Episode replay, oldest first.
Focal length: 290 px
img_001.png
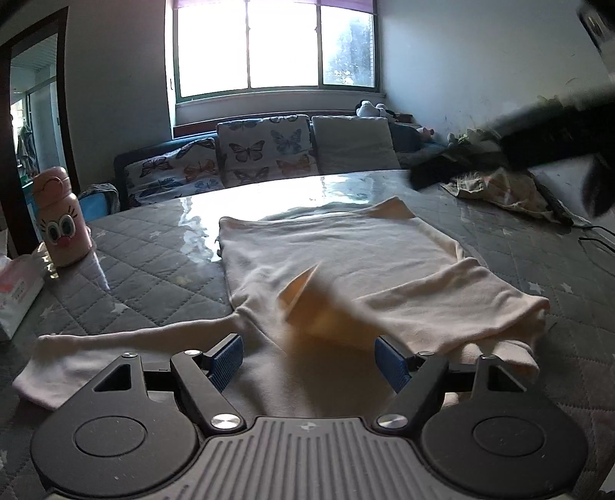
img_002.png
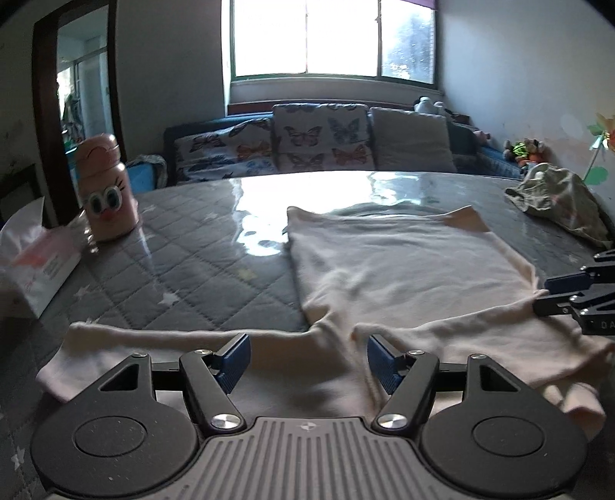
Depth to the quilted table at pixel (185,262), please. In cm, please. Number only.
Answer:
29.3
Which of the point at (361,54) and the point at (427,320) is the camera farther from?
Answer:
point at (361,54)
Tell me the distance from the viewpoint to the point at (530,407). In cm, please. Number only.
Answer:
5.1
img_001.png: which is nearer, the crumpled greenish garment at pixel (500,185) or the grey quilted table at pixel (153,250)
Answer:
grey quilted table
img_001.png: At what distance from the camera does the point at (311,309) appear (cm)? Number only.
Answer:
19.3
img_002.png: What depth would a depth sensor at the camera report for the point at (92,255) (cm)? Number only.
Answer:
30.9
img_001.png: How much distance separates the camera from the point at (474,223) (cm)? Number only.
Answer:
40.1
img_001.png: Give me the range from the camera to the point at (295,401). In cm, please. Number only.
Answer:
16.7
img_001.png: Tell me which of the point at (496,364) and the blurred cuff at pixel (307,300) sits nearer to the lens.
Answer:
point at (496,364)
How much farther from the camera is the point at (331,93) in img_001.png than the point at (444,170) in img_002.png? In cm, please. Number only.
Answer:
69.0
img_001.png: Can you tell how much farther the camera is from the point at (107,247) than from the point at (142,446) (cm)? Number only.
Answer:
32.7
